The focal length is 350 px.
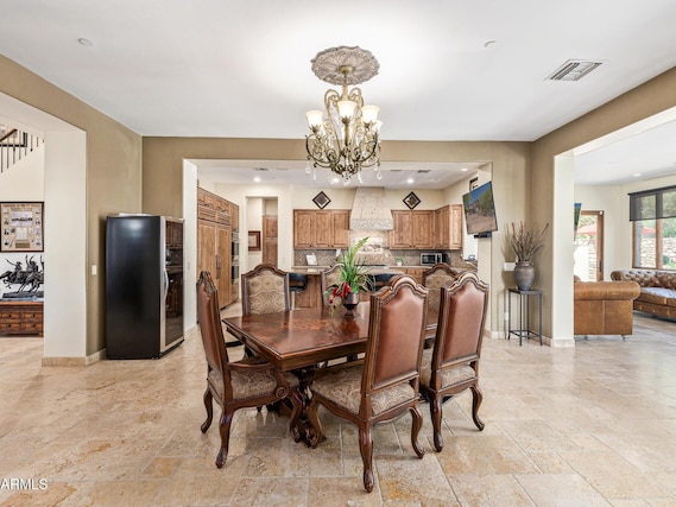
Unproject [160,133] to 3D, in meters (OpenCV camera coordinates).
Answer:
(-2.39, -1.62, 4.71)

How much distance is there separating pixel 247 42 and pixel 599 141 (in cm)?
387

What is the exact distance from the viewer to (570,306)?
4573 mm

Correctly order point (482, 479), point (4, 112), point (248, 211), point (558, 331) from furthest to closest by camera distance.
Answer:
1. point (248, 211)
2. point (558, 331)
3. point (4, 112)
4. point (482, 479)

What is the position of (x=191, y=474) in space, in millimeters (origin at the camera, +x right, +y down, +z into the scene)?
(-846, 1281, 2017)

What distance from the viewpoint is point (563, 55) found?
270cm

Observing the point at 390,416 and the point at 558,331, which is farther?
the point at 558,331

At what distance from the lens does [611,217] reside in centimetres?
777

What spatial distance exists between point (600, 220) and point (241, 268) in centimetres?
849

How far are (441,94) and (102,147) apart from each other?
380cm

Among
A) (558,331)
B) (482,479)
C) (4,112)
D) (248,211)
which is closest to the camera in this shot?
(482,479)

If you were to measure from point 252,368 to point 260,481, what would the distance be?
2.00 feet

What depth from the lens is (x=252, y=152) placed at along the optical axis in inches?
192

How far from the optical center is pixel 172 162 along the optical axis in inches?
191

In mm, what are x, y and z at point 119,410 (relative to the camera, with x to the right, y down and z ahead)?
(-1765, 1267, 2821)

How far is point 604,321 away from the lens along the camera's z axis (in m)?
4.87

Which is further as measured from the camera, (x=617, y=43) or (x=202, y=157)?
(x=202, y=157)

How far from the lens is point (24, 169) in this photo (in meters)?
5.50

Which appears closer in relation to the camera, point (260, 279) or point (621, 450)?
point (621, 450)

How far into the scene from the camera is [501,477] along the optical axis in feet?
6.42

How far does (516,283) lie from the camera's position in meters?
4.87

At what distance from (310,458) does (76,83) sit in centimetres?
384

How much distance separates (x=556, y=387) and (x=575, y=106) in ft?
9.67
